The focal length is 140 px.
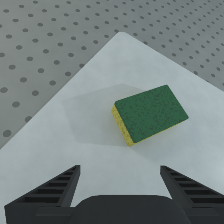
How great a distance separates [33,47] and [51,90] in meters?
0.098

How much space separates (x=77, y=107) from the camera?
8.98 inches

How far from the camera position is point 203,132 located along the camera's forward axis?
25.6 centimetres

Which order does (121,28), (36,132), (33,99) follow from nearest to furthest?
(36,132), (33,99), (121,28)

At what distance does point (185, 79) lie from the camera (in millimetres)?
301

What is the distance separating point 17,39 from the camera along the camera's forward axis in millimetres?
261

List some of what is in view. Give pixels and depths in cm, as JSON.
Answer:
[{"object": "sponge", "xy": [147, 114], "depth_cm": 21.0}]

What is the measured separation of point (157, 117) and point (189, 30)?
1.019 ft

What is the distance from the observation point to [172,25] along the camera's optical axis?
373 mm

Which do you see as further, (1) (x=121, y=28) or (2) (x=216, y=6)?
(2) (x=216, y=6)

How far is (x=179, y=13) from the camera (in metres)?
0.403

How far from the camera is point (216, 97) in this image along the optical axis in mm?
297

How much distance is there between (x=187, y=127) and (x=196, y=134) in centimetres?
1.9

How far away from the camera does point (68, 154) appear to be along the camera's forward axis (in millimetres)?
198

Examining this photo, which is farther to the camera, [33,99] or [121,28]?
[121,28]

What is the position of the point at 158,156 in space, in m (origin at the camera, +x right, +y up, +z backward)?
(0.071, -0.069, -0.222)

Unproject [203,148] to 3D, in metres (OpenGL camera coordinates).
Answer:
(0.155, -0.061, -0.243)

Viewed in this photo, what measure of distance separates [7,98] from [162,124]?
0.757 feet
